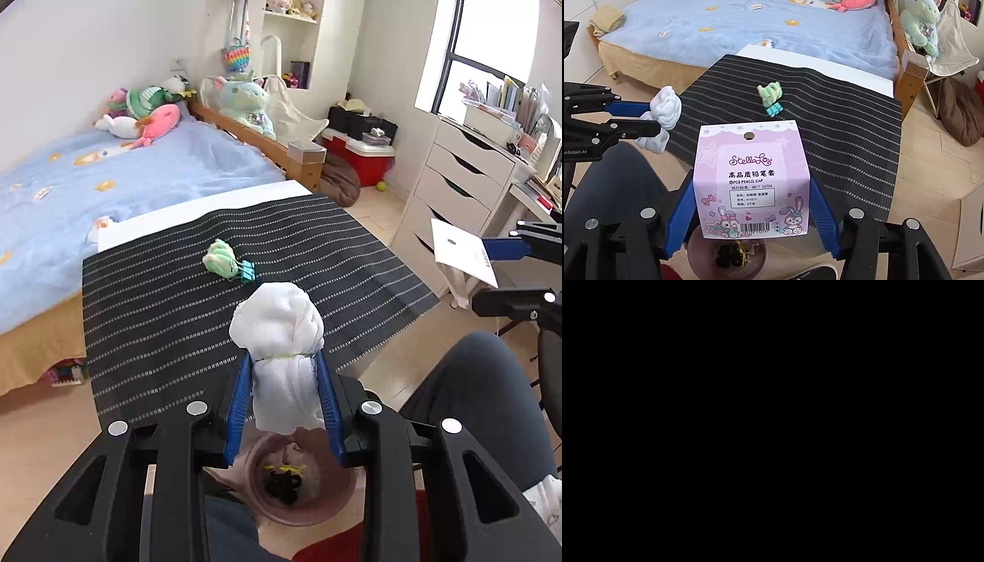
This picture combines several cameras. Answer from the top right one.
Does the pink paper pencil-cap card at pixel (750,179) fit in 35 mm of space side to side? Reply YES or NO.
NO
